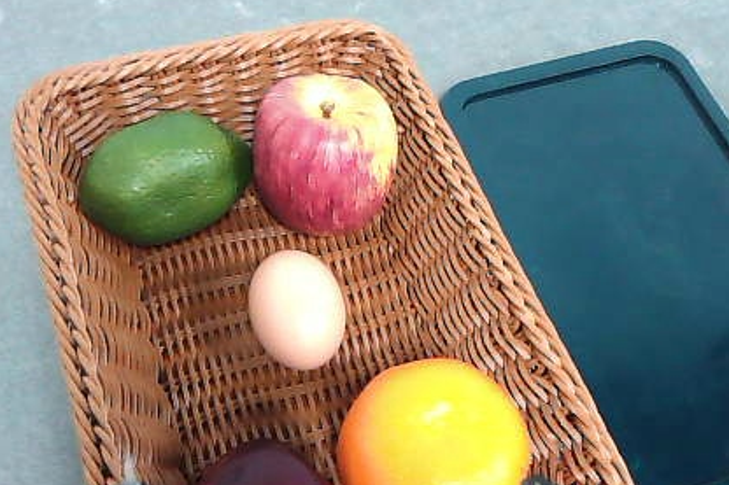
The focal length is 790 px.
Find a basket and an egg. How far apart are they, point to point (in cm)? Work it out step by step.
Basket: pixel (92, 333), depth ~ 32.6 cm
Egg: pixel (295, 307), depth ~ 35.1 cm
Difference across the image ~ 8.2 cm
Depth difference = 35.1 - 32.6 = 2.5 cm
Total distance = sqrt(difference across the image**2 + depth difference**2) = sqrt(8.2**2 + 2.5**2) = 8.6 cm
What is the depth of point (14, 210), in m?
0.42
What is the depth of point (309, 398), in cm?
37.4
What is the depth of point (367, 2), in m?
0.51
